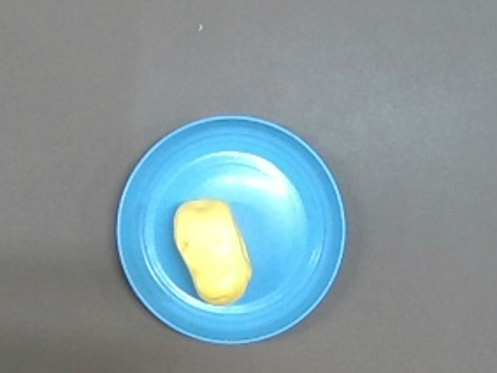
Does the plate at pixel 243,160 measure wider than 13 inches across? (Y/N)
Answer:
N.
